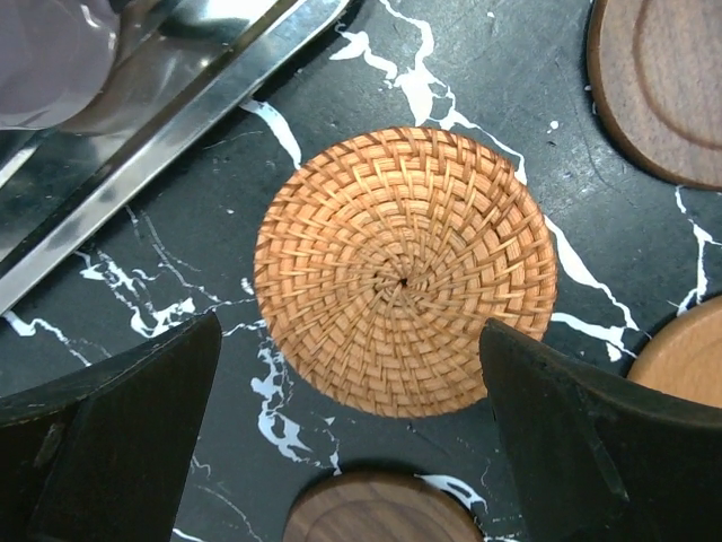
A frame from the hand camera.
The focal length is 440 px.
How far from the camera would you say the woven coaster near <404, 271> is? No need to be exact. -> 6 inches
What's the distance from my viewpoint to the spot at <353, 101>? No need to be exact. -> 6 inches
distance from camera to the spot at <35, 131>? No need to be exact. -> 7 inches
I'd like to know which is nearer the camera: the spot at <517, 382> or the spot at <71, 215>. -> the spot at <517, 382>
Compute the depth of the spot at <196, 279> in camera coordinates. No need to be exact. -> 7 inches
Please tell me the depth of the spot at <25, 219> as seen from the camera. No need to be exact. -> 7 inches
Range to the spot at <363, 283>? No need to be exact. -> 6 inches
What's the 3D distance the spot at <517, 382> to the spot at <196, 279>? No need to be exact. -> 5 inches
